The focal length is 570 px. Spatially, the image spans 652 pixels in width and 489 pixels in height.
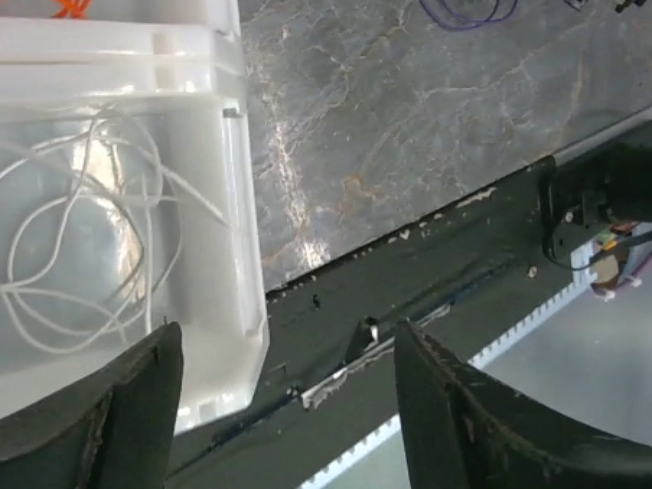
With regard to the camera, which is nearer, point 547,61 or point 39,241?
point 39,241

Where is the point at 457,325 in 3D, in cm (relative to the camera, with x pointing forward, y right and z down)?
(39.9, 9.2, 5.7)

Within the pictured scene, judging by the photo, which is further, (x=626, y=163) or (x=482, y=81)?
(x=626, y=163)

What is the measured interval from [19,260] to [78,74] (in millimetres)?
99

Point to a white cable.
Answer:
(13, 250)

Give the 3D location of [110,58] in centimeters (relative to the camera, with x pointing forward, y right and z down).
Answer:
(15.8, -6.1, -5.3)

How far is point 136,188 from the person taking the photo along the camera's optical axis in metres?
0.244

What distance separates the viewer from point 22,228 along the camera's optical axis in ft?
0.711

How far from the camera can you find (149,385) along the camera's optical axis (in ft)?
0.364

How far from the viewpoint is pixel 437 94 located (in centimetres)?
36.3

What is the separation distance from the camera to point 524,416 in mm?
87

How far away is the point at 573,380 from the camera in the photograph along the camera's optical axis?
51.5cm

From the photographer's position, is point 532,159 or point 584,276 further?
point 584,276

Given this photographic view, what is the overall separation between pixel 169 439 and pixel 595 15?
18.86 inches

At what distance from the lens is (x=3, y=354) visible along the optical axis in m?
0.217

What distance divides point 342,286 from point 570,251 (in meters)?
0.236

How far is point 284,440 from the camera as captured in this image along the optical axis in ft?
1.028

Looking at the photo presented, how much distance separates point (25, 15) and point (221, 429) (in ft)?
0.679
